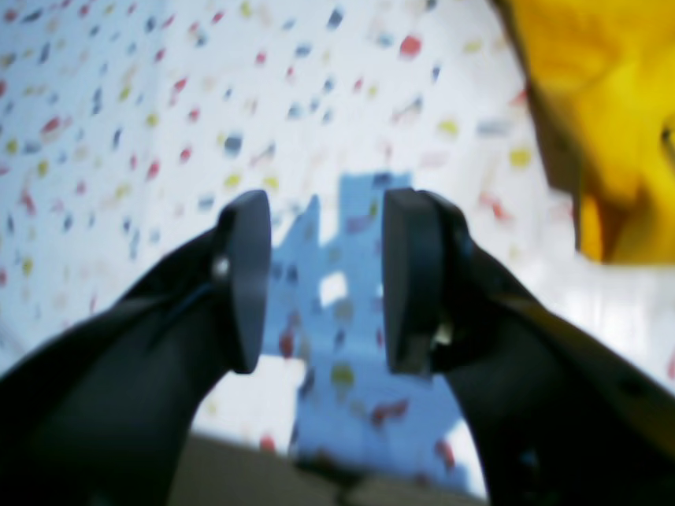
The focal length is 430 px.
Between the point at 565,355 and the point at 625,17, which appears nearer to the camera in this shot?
the point at 565,355

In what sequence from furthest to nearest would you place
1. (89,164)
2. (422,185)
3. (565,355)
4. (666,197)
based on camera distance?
(89,164)
(422,185)
(666,197)
(565,355)

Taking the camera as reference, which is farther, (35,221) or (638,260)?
(35,221)

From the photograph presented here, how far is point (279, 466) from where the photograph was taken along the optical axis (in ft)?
0.74

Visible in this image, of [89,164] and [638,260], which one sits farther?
[89,164]

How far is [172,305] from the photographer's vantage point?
0.254ft

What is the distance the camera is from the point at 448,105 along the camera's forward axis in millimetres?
213

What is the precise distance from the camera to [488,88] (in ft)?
0.68

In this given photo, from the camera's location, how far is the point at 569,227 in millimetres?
190

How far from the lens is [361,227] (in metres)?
0.22

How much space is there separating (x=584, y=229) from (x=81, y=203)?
0.30m

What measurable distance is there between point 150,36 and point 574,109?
0.26m

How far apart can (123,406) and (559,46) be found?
21.4 cm

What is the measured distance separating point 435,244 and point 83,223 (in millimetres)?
279

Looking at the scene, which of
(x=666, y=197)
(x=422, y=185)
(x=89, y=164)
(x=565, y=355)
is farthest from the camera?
(x=89, y=164)

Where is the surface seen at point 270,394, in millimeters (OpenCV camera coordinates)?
(-36, 77, 232)

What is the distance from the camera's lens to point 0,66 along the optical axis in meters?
0.33

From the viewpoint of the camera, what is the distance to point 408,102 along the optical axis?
221 mm

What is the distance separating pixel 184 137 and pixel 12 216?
0.508 ft

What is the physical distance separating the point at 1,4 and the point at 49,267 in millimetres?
221

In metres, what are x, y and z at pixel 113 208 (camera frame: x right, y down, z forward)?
(-0.147, -0.030, 0.281)

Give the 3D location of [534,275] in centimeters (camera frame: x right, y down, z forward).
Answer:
(8.9, 1.0, 19.3)

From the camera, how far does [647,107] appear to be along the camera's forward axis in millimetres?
161
